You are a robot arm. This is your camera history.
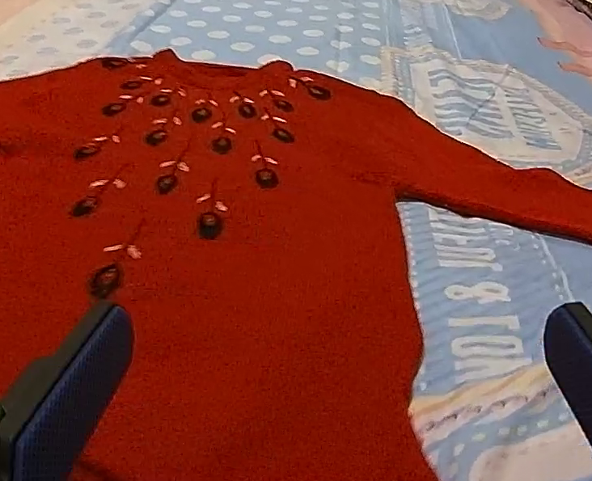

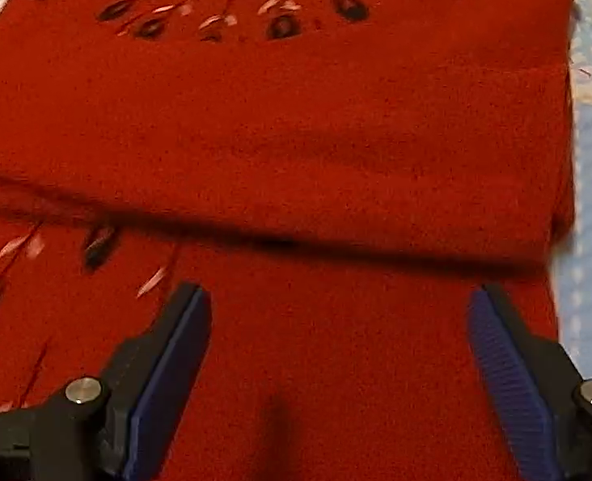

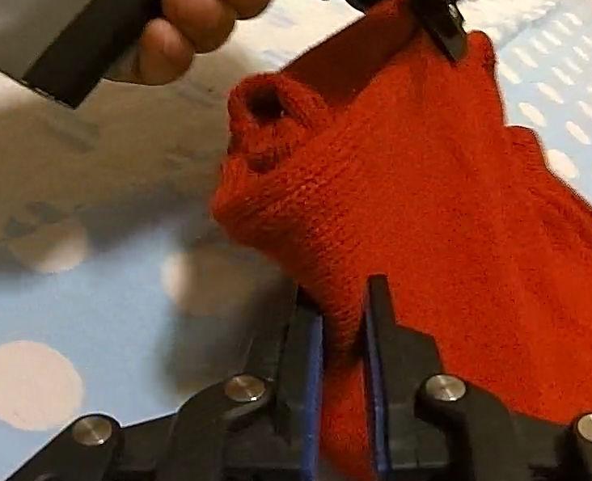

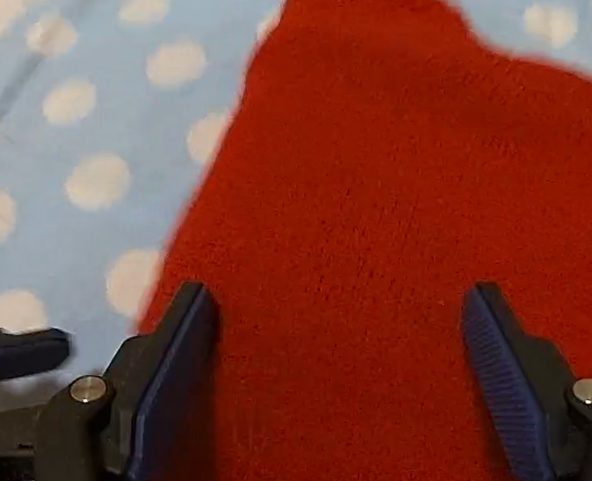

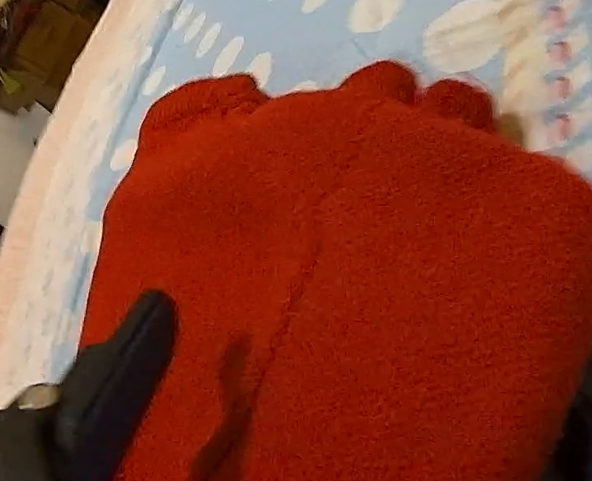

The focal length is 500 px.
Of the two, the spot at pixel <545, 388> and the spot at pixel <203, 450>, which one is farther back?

The spot at pixel <203, 450>.

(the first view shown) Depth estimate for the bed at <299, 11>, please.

0.759 metres.

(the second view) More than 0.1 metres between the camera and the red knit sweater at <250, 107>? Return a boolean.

True

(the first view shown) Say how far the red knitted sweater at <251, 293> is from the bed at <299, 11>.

0.621 metres.

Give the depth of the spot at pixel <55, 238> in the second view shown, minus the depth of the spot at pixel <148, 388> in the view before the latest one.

0.132 metres.

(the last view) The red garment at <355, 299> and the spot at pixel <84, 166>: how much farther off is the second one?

0.333 metres.

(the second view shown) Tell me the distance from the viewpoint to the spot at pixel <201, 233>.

0.199 metres.

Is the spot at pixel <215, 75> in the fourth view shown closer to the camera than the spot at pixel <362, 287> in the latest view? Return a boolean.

False

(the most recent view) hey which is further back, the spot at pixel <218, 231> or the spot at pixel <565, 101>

The spot at pixel <218, 231>.

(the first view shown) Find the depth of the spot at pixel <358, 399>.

0.232 metres.

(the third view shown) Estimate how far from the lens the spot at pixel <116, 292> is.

0.148 metres.

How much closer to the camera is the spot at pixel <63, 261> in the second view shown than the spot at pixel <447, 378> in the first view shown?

0.044 metres.

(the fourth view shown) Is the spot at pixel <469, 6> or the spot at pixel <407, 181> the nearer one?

The spot at pixel <407, 181>.

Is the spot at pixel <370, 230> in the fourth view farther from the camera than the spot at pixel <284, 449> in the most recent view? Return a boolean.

True

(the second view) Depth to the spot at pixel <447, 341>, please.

0.156 metres.

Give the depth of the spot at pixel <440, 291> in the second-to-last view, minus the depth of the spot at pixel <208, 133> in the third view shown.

-0.068 metres.

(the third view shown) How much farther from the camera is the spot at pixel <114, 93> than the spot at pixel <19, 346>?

0.072 metres.

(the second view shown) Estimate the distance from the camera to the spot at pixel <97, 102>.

0.253 metres.

